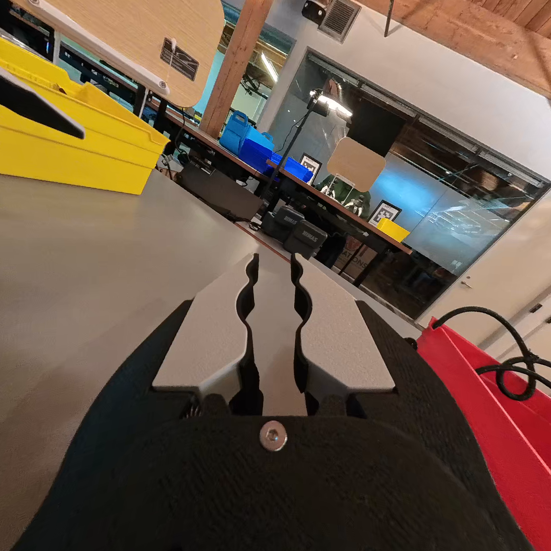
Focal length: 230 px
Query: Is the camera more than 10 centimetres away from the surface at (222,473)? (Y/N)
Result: N.
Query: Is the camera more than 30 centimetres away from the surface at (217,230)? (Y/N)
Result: Y.
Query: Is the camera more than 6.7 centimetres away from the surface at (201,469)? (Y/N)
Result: N.
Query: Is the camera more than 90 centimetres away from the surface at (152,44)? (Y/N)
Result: N.
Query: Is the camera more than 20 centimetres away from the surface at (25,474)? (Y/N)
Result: N.
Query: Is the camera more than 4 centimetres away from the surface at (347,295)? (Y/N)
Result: Y.
